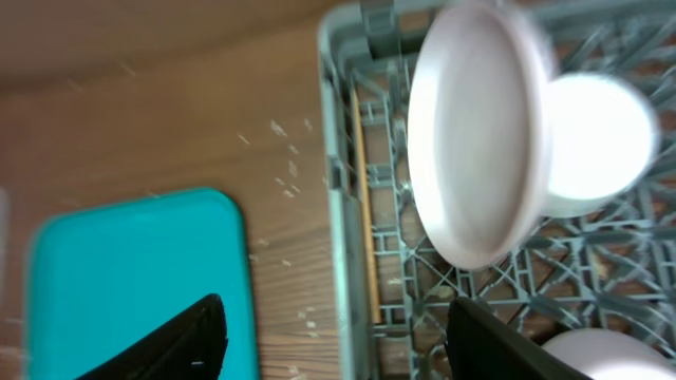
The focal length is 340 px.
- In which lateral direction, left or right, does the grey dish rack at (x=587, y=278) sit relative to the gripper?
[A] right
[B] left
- A
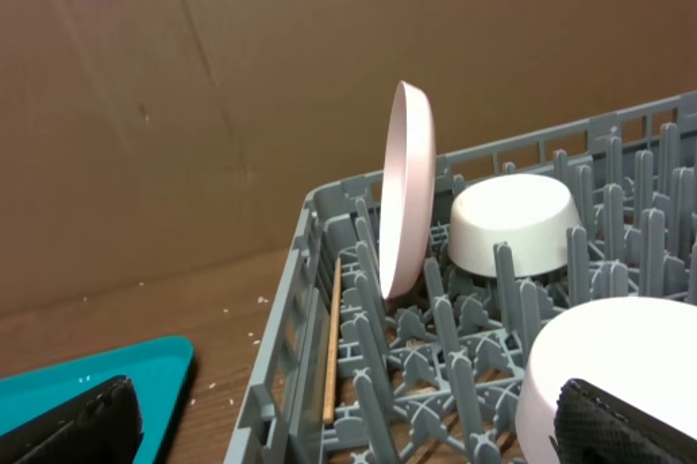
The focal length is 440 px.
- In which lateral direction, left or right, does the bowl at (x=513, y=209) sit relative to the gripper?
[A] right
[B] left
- A
